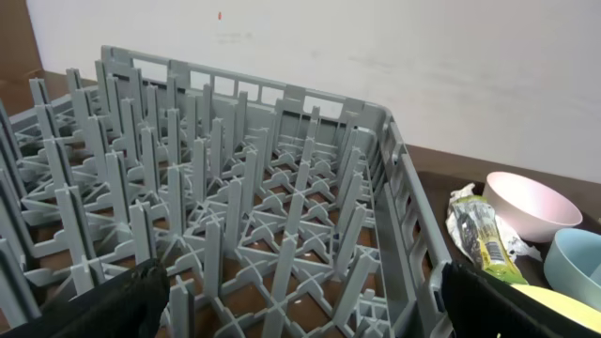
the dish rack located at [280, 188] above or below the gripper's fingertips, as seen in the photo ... Above.
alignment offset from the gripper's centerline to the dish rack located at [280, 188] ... Left by 2.9 cm, then down by 12.3 cm.
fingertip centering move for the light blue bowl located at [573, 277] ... Right by 27.9 cm, then down by 16.5 cm.
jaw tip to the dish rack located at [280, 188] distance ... 30.0 cm.
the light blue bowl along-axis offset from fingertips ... 16.0 cm.
